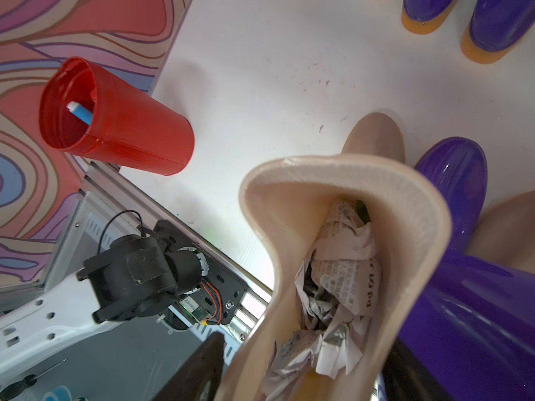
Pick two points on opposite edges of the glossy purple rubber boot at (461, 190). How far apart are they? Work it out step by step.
Actual size ≈ 9.5 cm
Edge pixels: (441, 141), (475, 222)
Apparent size = √((475 - 441)² + (222 - 141)²) = 88 px
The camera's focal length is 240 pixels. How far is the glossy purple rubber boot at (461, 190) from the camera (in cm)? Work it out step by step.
Distance from the camera = focal length × actual size / apparent size = 240 × 9.5 / 88 = 25.9 cm
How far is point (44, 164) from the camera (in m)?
0.413
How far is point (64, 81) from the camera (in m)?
0.302
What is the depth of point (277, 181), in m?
0.083
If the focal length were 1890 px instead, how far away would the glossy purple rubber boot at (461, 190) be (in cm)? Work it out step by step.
Distance from the camera = focal length × actual size / apparent size = 1890 × 9.5 / 88 = 204.0 cm
